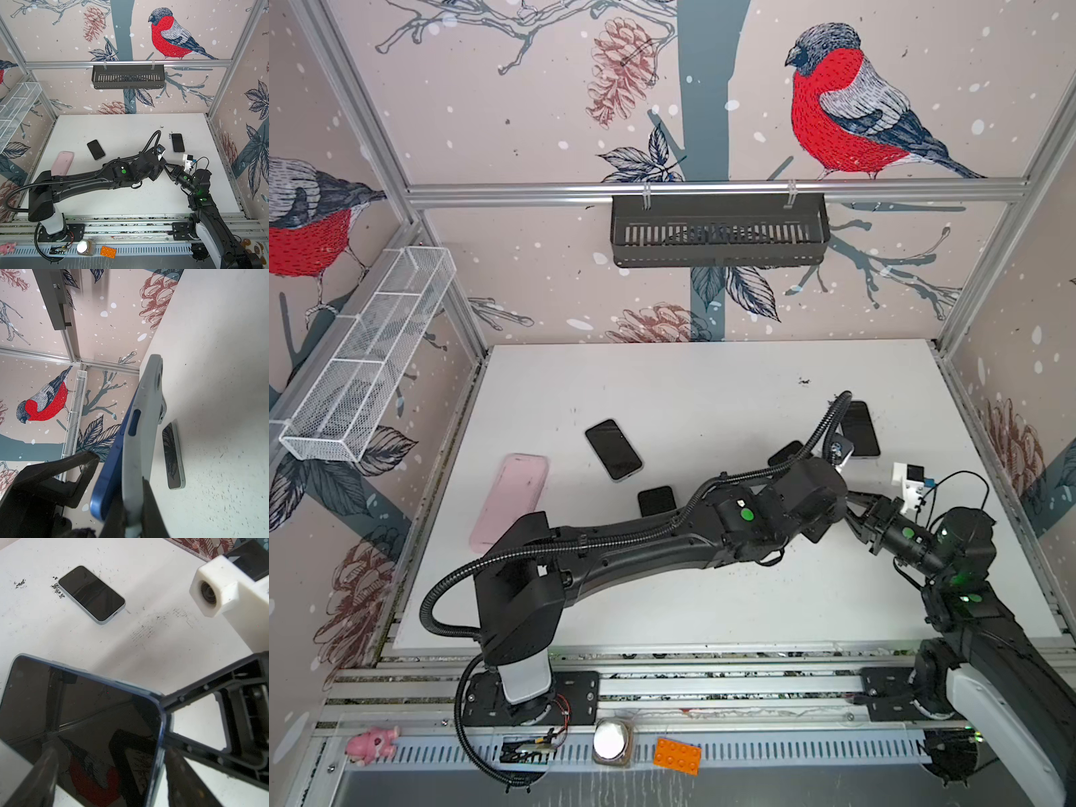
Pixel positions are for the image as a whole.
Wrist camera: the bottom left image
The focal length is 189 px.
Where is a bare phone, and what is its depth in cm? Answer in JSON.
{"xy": [91, 593], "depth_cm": 39.2}
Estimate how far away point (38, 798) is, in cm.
7.1
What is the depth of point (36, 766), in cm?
7.9
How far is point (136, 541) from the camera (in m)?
0.476
